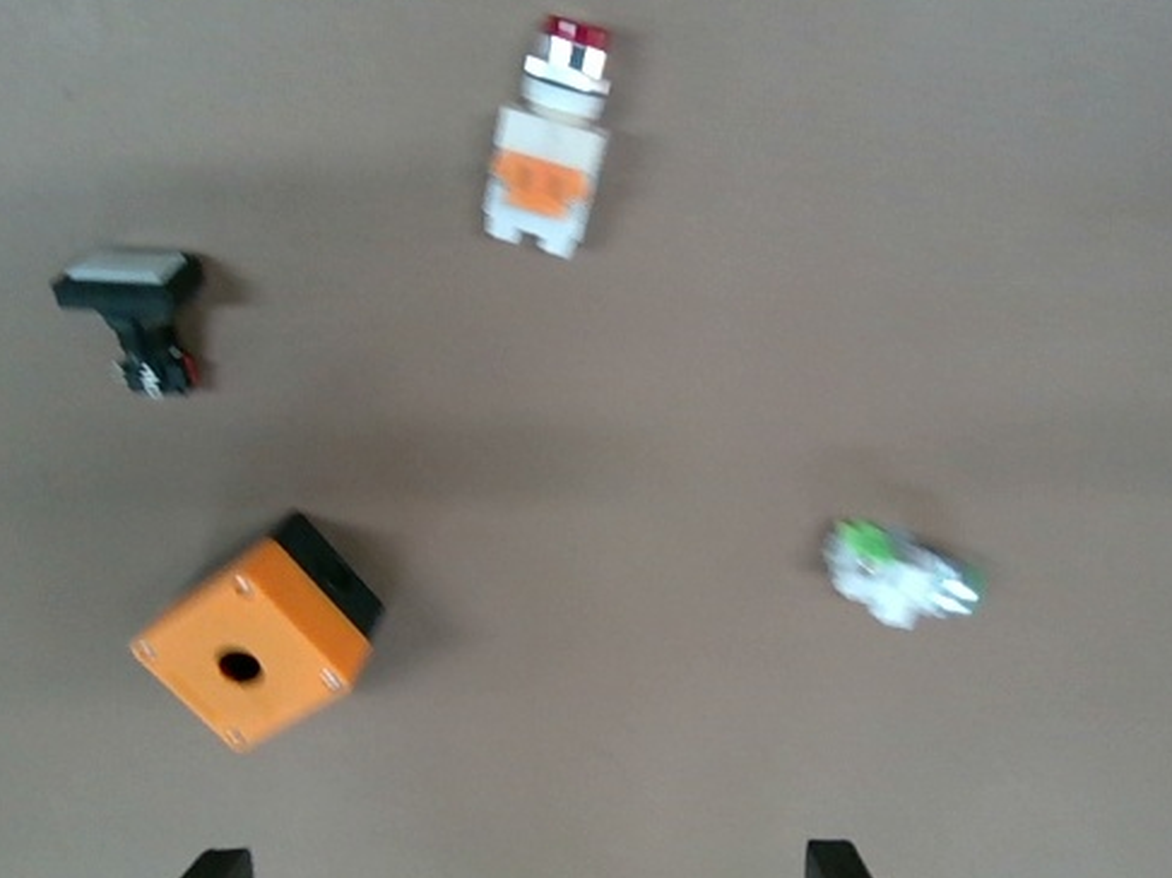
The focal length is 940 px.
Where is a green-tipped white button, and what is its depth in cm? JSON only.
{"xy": [903, 573], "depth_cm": 40.9}
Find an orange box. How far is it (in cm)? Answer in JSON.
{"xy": [253, 641], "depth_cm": 41.8}
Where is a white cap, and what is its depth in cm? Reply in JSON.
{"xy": [549, 176], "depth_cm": 34.8}
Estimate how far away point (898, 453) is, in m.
0.420
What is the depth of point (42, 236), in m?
0.401
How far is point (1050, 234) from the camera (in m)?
0.371
